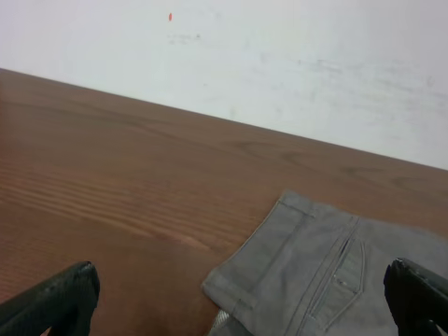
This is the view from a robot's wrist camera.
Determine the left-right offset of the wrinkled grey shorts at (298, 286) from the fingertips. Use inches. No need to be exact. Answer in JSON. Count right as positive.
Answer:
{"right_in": 2}
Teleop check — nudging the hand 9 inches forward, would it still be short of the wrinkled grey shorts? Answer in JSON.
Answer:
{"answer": false}
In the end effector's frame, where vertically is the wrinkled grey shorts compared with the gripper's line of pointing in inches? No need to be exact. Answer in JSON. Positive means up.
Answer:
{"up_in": -7}
